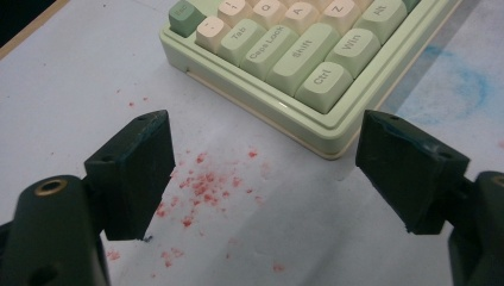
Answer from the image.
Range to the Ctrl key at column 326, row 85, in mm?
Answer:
114 millimeters
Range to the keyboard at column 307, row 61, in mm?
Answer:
123 millimeters
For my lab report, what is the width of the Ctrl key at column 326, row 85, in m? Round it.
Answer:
0.02 meters
